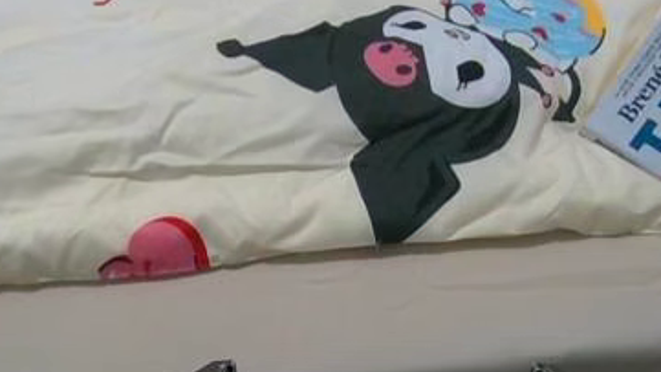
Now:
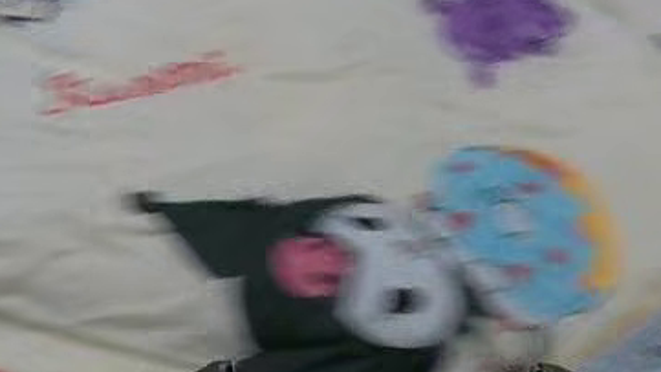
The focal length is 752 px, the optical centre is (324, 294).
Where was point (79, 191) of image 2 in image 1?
[165, 57]
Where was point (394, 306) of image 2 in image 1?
[462, 78]
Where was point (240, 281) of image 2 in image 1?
[334, 91]
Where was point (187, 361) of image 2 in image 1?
[319, 165]
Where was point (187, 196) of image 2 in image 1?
[260, 37]
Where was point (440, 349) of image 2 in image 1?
[508, 100]
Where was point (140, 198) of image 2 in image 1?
[225, 47]
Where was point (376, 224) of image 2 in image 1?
[417, 25]
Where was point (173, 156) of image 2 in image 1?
[226, 14]
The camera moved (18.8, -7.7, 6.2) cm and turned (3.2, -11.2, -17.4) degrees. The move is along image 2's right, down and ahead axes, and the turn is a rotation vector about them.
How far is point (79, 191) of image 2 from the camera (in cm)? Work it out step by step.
Match in image 1: (165, 57)
Lens distortion: small
With the camera's turn undone = (165, 57) rotated by (-3.2, 11.2, 17.4) degrees = (383, 91)
Shift in x = 383 - 79 = 304 px
Pixels from centre = 383 - 324 = 59 px
Depth = (focal length · move right - pixels from centre · move ahead) / shift = (752 · 18.8 - 59 · 6.2) / 304 = (14137.6 - 365.8) / 304 = 13771.8 / 304 = 45.3 cm
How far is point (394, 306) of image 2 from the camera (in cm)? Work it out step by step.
Match in image 1: (462, 78)
Lens distortion: small
With the camera's turn undone = (462, 78) rotated by (-3.2, 11.2, 17.4) degrees = (673, 186)
Shift in x = 673 - 394 = 279 px
Pixels from centre = 673 - 324 = 349 px
Depth = (focal length · move right - pixels from centre · move ahead) / shift = (752 · 18.8 - 349 · 6.2) / 279 = (14137.6 - 2163.8) / 279 = 11973.8 / 279 = 42.9 cm
